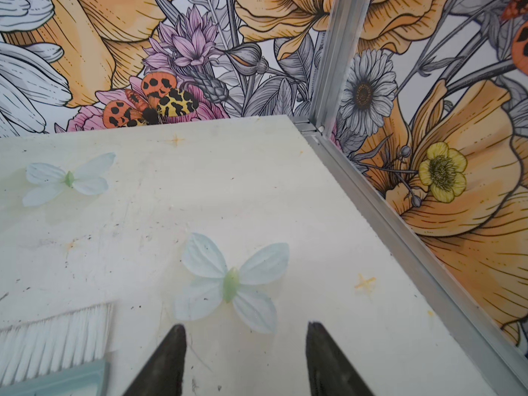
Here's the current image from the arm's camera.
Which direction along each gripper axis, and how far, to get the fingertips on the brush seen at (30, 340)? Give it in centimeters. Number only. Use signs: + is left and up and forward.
+15.8, -8.7, +6.0
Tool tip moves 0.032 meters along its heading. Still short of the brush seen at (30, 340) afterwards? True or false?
True
